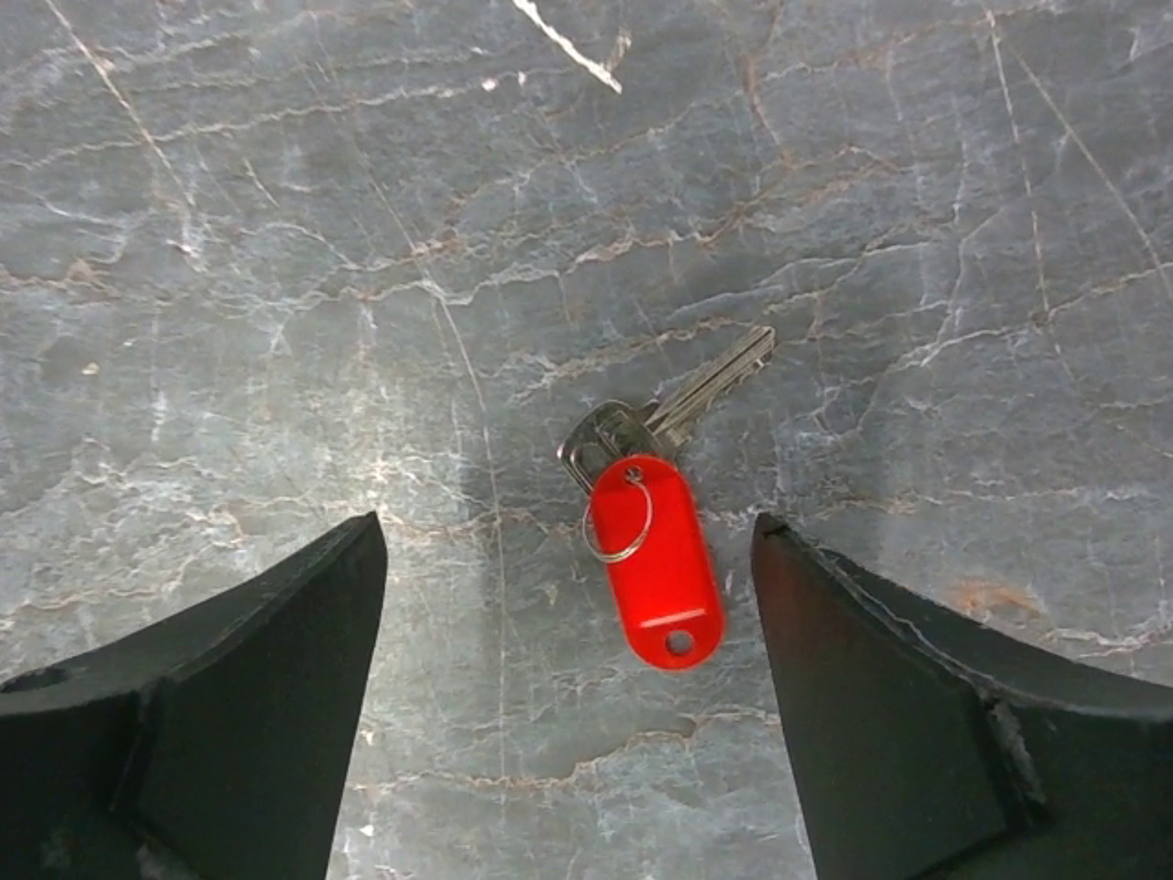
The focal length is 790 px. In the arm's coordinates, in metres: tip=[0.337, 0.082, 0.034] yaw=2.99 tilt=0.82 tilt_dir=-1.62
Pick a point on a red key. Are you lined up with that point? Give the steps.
Red key: pixel (651, 549)
Going straight down, the gripper lands at: (580, 509)
Gap right in the image ~ 0.016 m
Gap up in the image ~ -0.007 m
Image right, in the arm's axes = (cos(yaw), sin(yaw)) = (cos(2.99), sin(2.99)) = (-0.989, 0.151)
Image up, in the arm's axes = (-sin(yaw), cos(yaw)) = (-0.151, -0.989)
Move = gap right * image right + gap up * image up = 0.016 * (-0.989, 0.151) + (-0.007) * (-0.151, -0.989) = (-0.015, 0.009) m
Goal = tip + move = (0.337, 0.082) + (-0.015, 0.009) = (0.322, 0.091) m
Length of the move = sqrt((-0.015)**2 + 0.009**2) = 0.017 m
Lined up (within 0.02 m)? 0.017 < 0.02, so yes
